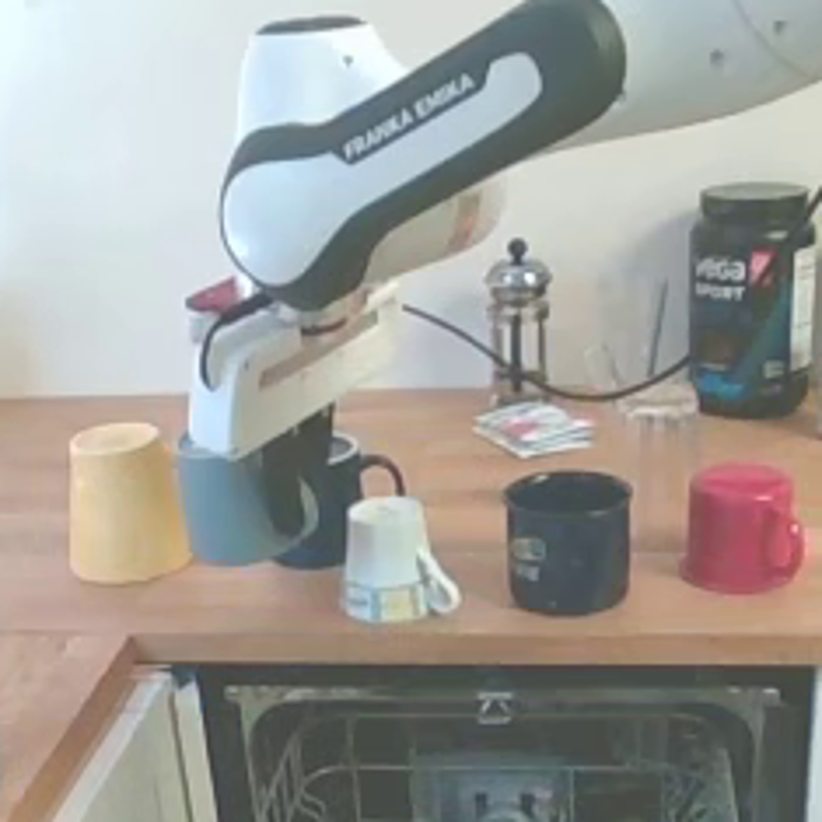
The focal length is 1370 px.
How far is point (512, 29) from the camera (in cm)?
62.1
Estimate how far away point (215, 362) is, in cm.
85.0
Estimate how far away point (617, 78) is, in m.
0.61
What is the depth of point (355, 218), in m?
0.70
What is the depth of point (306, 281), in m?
0.73
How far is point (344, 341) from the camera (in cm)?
94.3
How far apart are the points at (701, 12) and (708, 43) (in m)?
0.01
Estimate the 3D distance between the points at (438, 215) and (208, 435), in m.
0.21
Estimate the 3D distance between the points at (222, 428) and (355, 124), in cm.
24.6
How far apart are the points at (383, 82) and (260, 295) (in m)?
0.15
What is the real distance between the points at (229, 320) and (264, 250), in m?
0.12
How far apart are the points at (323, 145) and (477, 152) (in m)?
0.09
